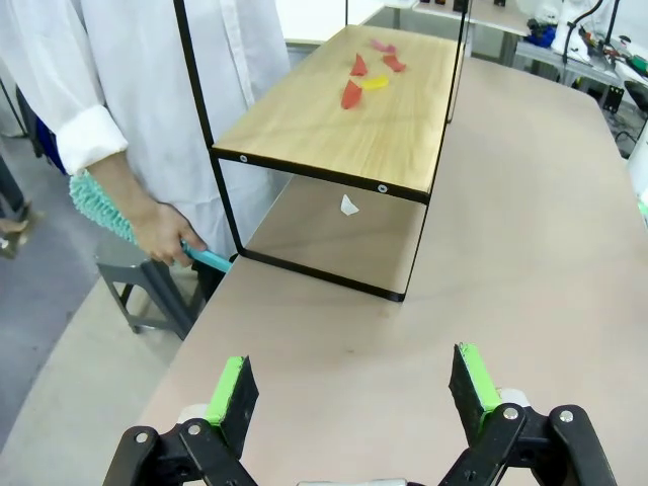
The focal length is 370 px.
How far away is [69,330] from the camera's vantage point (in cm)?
129.1

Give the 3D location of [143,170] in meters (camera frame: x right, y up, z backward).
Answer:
(-0.283, 0.122, -0.510)

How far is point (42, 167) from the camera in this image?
6.448ft

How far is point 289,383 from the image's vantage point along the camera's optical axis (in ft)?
1.13

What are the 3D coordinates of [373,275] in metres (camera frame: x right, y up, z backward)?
(0.053, -0.030, -0.424)

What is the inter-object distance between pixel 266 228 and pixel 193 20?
30.5 cm

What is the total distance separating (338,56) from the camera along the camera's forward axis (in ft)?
1.51

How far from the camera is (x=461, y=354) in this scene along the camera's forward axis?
12.5 cm

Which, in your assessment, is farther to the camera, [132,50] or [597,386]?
[132,50]

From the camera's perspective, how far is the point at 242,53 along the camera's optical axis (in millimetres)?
493

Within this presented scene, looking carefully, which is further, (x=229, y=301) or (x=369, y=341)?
(x=229, y=301)

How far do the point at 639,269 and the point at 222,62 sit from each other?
0.69 meters

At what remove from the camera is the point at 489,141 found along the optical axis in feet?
1.96

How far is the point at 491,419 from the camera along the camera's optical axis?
0.09 meters

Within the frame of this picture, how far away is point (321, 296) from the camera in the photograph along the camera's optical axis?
40.7cm

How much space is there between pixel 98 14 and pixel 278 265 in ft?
1.31

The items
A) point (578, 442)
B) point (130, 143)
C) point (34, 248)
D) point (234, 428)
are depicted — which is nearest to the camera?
point (578, 442)

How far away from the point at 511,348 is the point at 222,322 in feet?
1.04

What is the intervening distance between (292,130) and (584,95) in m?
0.90

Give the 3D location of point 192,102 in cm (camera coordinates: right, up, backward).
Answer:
(-19.4, 21.2, -47.8)

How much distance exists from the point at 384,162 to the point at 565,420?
0.826 feet

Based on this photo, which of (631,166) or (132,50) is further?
(631,166)

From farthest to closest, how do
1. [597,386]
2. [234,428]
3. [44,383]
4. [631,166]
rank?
[44,383] > [631,166] > [597,386] > [234,428]
